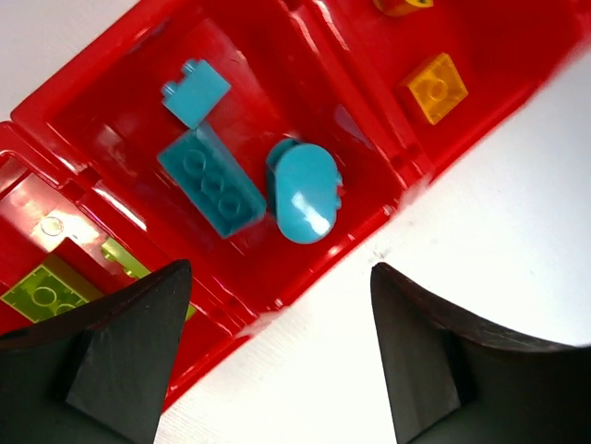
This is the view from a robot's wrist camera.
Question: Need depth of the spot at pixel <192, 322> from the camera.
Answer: Roughly 26.5 cm.

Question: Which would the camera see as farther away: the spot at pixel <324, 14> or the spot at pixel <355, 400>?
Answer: The spot at pixel <355, 400>.

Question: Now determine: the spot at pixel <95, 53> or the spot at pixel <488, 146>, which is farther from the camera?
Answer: The spot at pixel <488, 146>.

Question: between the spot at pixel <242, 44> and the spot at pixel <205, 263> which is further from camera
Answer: The spot at pixel <242, 44>.

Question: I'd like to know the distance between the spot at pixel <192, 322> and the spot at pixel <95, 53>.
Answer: Roughly 18.8 cm.

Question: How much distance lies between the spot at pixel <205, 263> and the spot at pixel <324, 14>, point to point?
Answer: Roughly 12.3 cm.

